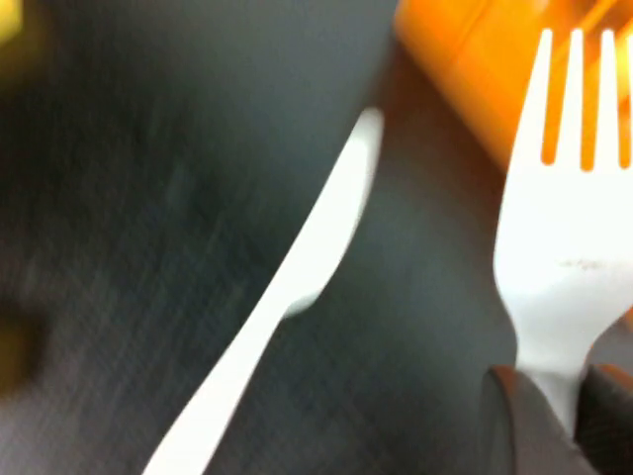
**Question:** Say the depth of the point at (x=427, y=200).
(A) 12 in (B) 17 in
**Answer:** A

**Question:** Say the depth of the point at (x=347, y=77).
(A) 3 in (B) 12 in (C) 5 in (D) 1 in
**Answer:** B

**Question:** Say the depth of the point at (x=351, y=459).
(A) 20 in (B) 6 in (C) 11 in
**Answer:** C

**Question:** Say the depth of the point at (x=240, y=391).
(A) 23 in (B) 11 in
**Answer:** B

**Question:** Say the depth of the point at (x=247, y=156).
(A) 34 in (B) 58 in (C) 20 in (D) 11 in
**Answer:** D

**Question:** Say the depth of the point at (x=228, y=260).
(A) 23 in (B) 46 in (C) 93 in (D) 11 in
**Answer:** D

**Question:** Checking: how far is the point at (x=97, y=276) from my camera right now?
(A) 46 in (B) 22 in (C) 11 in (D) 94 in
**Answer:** C

